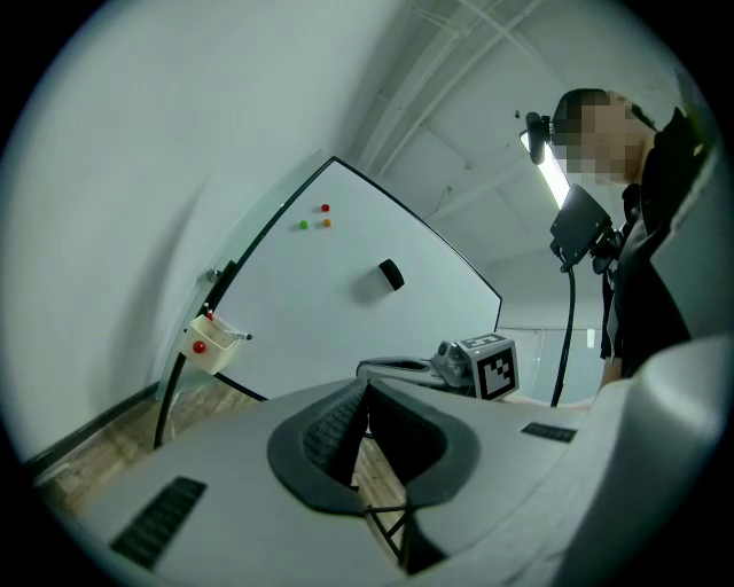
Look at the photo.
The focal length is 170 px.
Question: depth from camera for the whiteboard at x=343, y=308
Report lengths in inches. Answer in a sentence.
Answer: The whiteboard at x=343, y=308 sits about 21.6 inches away.

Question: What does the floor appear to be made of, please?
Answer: Wood or wood-look planks

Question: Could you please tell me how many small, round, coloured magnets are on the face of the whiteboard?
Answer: Three

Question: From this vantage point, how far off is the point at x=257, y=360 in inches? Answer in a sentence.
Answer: It's about 17.1 inches away.

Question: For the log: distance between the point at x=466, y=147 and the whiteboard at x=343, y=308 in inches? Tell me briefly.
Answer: roughly 102.6 inches

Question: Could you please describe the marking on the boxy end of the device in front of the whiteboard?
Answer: A black-and-white square marker pattern

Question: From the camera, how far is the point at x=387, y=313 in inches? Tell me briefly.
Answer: Estimated at 23.7 inches.

